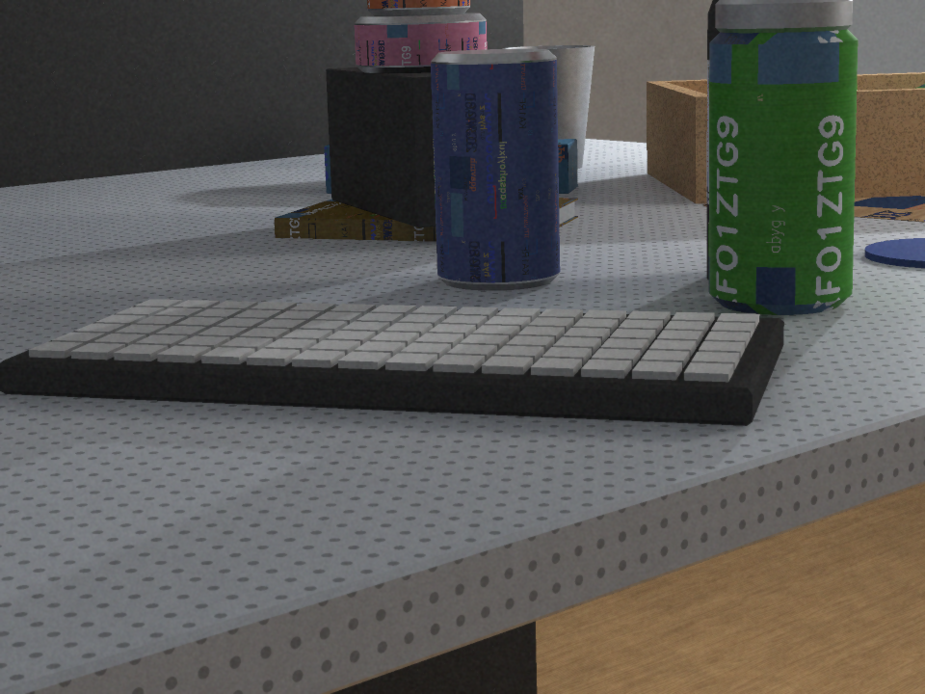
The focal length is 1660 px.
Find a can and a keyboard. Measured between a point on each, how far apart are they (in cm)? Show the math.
Can: at (414, 40), depth: about 102.8 cm
Keyboard: at (416, 360), depth: about 63.2 cm
Difference across the image: about 19.5 cm
Depth difference = 102.8 - 63.2 = 39.6 cm
Straight-line distance = sqrt(difference across the image^2 + depth difference^2) = sqrt(19.5^2 + 39.6^2) = 44.1 cm
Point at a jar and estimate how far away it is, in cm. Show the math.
Pixel: (781, 155)
Edges: (709, 157), (855, 157)
Span in pixels = 855 - 709 = 146 px
Real span: about 6.7 cm
Depth = focal length * real span / span in pixels = 1660 * 6.7 / 146 = 76.2 cm
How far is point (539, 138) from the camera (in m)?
0.853
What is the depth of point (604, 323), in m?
0.690
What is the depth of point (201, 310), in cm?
74.8
